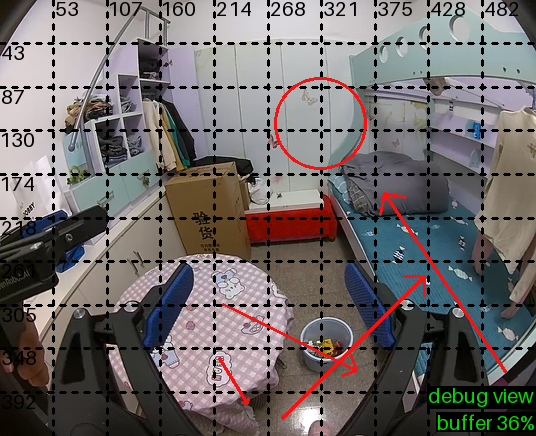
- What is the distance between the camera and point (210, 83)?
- about 1.54 m
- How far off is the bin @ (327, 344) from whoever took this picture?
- about 0.84 m
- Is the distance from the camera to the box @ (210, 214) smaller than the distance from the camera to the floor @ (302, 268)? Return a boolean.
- true
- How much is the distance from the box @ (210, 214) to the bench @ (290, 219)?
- about 0.68 m
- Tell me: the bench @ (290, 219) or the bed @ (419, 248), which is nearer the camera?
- the bed
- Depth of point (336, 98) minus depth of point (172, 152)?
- about 0.23 m
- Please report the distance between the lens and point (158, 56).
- about 1.30 m
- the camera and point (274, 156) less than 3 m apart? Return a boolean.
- true
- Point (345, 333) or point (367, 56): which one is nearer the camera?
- point (345, 333)
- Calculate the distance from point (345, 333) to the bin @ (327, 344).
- about 0.11 m
